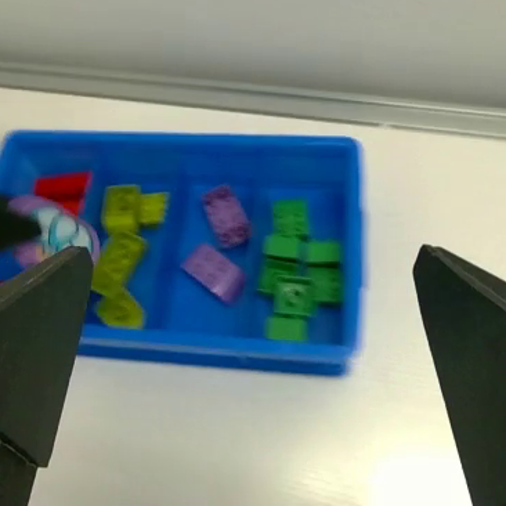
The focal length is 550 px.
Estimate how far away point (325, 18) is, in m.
0.572
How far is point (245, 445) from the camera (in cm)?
44.2
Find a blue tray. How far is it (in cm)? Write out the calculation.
Pixel: (163, 156)
Edge pixels: (173, 361), (178, 134)
Span in pixels = √((178 - 173)² + (361 - 134)²) = 227 px
True span ≈ 20.4 cm
Depth = focal length × true span / span in pixels = 550 × 20.4 / 227 = 49.4 cm
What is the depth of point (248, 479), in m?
0.429
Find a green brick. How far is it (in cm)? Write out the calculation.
Pixel: (289, 329)
Edge pixels: (266, 329), (306, 329)
Span in pixels = 306 - 266 = 40 px
True span ≈ 3.3 cm
Depth = focal length × true span / span in pixels = 550 × 3.3 / 40 = 45.4 cm
